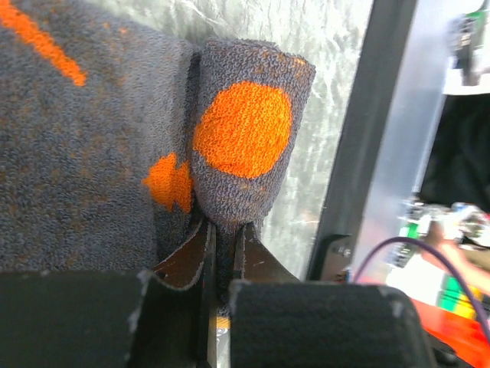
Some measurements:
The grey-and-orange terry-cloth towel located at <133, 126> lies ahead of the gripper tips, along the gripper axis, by 0.01 m.
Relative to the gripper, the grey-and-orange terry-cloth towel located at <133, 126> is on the left.
